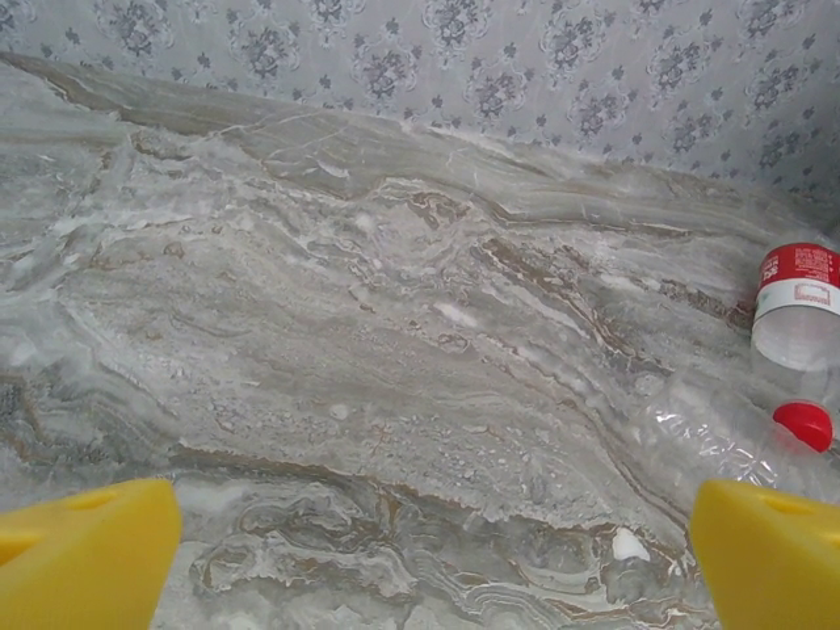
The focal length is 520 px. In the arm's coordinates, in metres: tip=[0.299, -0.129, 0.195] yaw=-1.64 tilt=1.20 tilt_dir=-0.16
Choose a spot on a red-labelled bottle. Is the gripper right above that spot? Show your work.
Red-labelled bottle: pixel (798, 309)
Going straight down, the gripper lands: below the picture
Offset right in the picture ~ 0.301 m
Offset up in the picture ~ 0.220 m
Picture right, in the arm's axes = (cos(yaw), sin(yaw)) = (cos(-1.64), sin(-1.64)) = (-0.069, -0.998)
Picture up, in the arm's axes = (-sin(yaw), cos(yaw)) = (0.998, -0.069)
Move = offset right * picture right + offset up * picture up = 0.301 * (-0.069, -0.998) + 0.220 * (0.998, -0.069) = (0.199, -0.316) m
New position = tip + move = (0.299, -0.129) + (0.199, -0.316) = (0.498, -0.445) m
Distance to move = sqrt(0.199**2 + (-0.316)**2) = 0.373 m
Lined up (within 0.02 m)? 0.373 >= 0.02, so no
